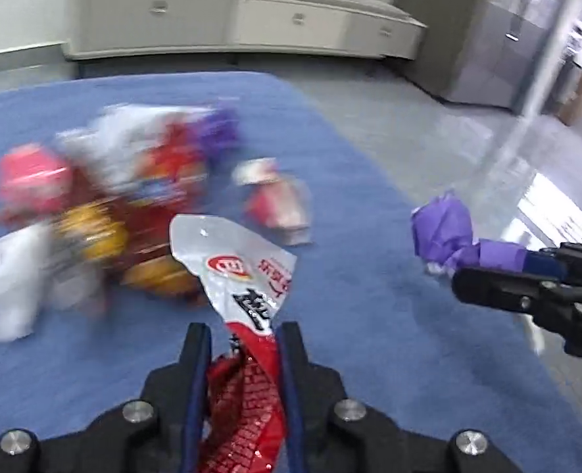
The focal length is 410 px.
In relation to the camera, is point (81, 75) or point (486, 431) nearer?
point (486, 431)

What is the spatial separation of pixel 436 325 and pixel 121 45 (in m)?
1.458

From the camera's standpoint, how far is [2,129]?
0.964ft

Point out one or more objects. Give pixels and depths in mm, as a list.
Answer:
- purple wrapper [447, 239]: 206 mm

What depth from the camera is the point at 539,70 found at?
2.305 m

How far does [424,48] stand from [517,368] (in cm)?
224.1

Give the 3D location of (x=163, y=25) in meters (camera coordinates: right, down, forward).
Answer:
(-0.462, -0.794, 1.314)

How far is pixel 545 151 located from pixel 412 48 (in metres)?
1.086

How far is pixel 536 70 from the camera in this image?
2328mm

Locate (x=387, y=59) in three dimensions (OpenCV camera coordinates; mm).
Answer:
(621, -1083, 2283)

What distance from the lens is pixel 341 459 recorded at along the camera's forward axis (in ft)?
0.227

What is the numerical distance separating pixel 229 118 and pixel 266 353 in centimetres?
25.4

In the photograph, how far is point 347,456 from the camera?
0.070 meters

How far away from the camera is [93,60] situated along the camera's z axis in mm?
1409

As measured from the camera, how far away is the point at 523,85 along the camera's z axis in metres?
2.416

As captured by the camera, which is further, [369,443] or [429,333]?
[429,333]

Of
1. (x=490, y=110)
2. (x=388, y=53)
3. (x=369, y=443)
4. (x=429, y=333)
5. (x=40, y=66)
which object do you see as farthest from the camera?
(x=490, y=110)

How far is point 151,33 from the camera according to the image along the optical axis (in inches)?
51.52
